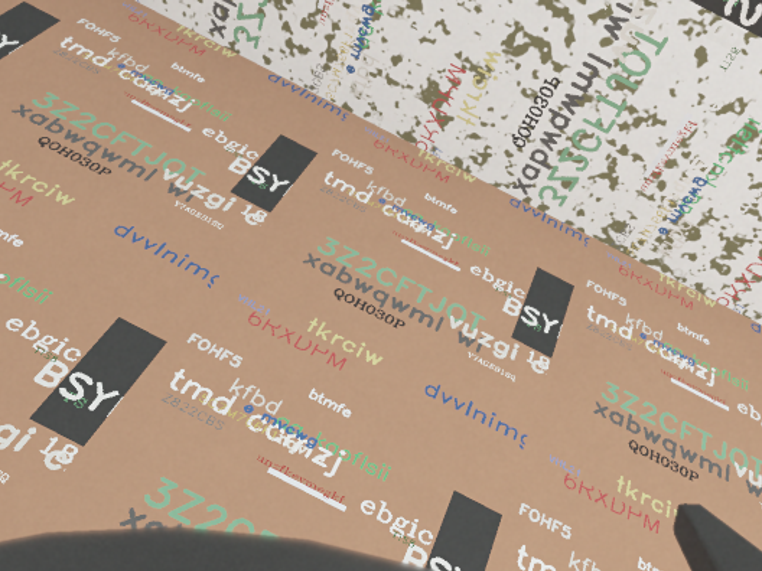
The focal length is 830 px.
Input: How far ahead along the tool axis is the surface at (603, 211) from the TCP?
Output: roughly 16.3 inches
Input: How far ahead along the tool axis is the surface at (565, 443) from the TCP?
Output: roughly 10.6 inches
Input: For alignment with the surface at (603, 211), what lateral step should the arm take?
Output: right 5.6 inches
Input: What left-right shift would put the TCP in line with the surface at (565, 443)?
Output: right 3.9 inches
